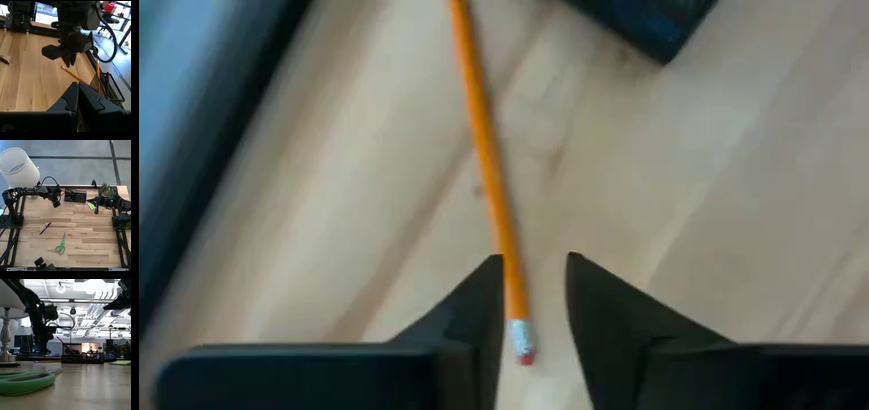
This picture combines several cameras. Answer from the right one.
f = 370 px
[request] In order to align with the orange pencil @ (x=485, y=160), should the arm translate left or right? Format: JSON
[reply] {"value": "left"}
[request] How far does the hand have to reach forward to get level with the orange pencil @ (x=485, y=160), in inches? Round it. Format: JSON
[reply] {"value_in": 2}
